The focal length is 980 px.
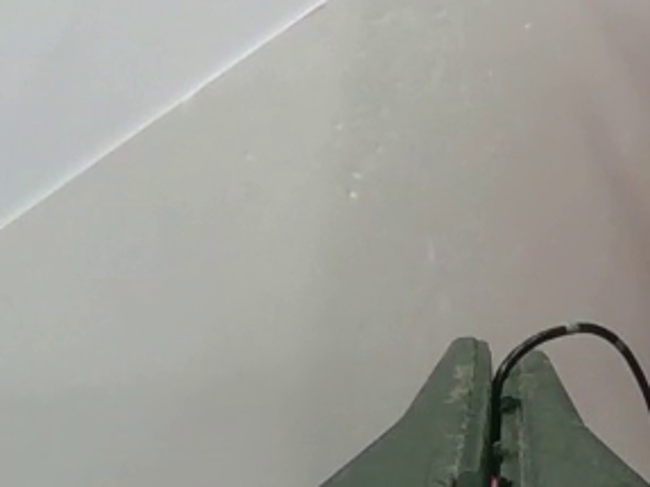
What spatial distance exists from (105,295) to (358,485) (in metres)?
0.57

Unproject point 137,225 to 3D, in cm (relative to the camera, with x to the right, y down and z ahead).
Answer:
(-11.4, -1.1, 65.0)

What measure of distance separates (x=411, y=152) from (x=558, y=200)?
5.99 inches

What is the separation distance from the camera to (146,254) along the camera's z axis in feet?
2.14

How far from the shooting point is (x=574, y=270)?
82.4 centimetres

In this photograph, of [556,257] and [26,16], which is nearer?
[26,16]

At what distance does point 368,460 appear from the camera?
3.84 inches

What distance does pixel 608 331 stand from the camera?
0.83 meters

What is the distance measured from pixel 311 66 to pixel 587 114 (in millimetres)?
268

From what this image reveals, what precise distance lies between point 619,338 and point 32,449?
490 mm

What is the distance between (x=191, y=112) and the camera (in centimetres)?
66.6

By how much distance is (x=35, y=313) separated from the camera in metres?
0.62

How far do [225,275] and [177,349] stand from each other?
0.189 feet

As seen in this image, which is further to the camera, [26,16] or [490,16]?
[490,16]

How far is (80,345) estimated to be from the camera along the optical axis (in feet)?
2.08

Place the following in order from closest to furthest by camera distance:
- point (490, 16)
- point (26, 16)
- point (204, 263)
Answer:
point (26, 16) → point (204, 263) → point (490, 16)

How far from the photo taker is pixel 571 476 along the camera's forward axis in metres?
0.09

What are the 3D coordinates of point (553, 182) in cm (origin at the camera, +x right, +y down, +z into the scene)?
(19.5, -5.2, 81.1)

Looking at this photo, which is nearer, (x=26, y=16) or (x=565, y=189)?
(x=26, y=16)

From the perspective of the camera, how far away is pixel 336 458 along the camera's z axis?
28.18 inches

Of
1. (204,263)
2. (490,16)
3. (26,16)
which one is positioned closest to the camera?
(26,16)

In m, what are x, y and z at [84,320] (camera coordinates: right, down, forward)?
(-0.143, 0.047, 0.636)

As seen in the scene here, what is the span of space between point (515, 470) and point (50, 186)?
1.857 feet
